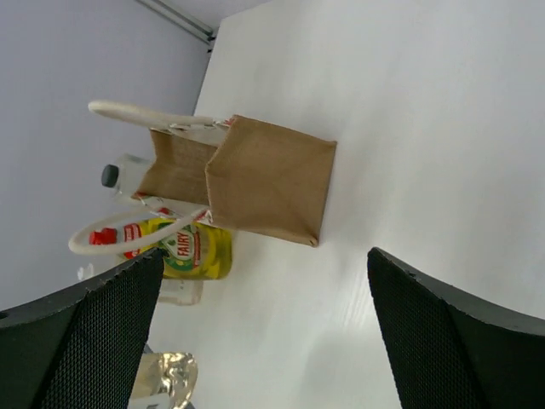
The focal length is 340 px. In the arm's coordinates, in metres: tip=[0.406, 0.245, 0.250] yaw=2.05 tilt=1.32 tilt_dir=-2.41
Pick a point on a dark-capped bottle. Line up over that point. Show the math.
Dark-capped bottle: at (120, 175)
Going straight down, the gripper lands at: (441, 290)
Offset right in the picture ≈ -0.381 m
Offset up in the picture ≈ 0.187 m
Picture right, in the arm's axes = (cos(yaw), sin(yaw)) = (cos(2.05), sin(2.05)) = (-0.461, 0.887)
Picture up, in the arm's axes = (-sin(yaw), cos(yaw)) = (-0.887, -0.461)
Move = offset right * picture right + offset up * picture up = -0.381 * (-0.461, 0.887) + 0.187 * (-0.887, -0.461) = (0.010, -0.424) m
New position = tip + move = (0.406, 0.245) + (0.010, -0.424) = (0.416, -0.179) m
Distance to move = sqrt(0.010^2 + (-0.424)^2) = 0.424 m
Lined up before moving (within 0.02 m)? 0.424 >= 0.02, so no
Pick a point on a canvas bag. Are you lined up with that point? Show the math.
Canvas bag: at (265, 175)
Going straight down, the gripper lands at: (441, 290)
Offset right in the picture ≈ -0.140 m
Offset up in the picture ≈ 0.132 m
Picture right, in the arm's axes = (cos(yaw), sin(yaw)) = (cos(2.05), sin(2.05)) = (-0.461, 0.887)
Picture up, in the arm's axes = (-sin(yaw), cos(yaw)) = (-0.887, -0.461)
Move = offset right * picture right + offset up * picture up = -0.140 * (-0.461, 0.887) + 0.132 * (-0.887, -0.461) = (-0.053, -0.185) m
New position = tip + move = (0.406, 0.245) + (-0.053, -0.185) = (0.353, 0.060) m
Distance to move = sqrt((-0.053)^2 + (-0.185)^2) = 0.192 m
Lined up (within 0.02 m)? 0.192 >= 0.02, so no
